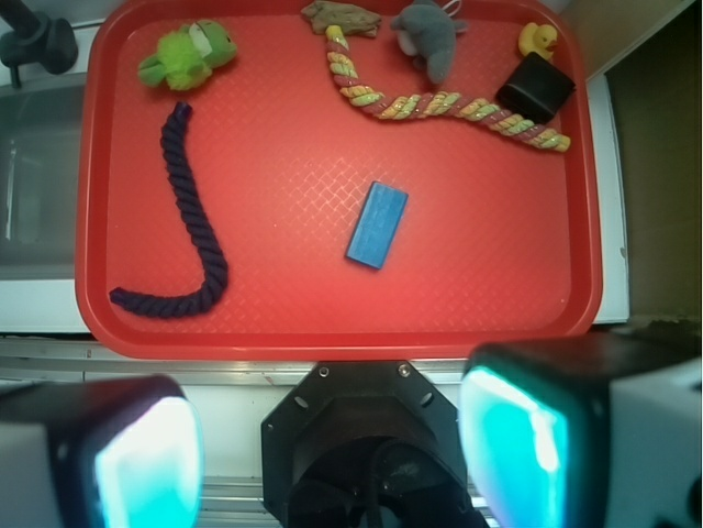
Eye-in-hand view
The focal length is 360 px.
Q1. Find a blue block and give the pixel.
A1. 376,226

Q2. how far away is the point at 335,286 from the camera in this shot
(Unit: millimetres) Digits only.
A2. 279

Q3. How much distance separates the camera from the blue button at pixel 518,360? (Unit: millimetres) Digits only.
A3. no blue button in view

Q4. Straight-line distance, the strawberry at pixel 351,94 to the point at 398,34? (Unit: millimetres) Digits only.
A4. can't see any strawberry

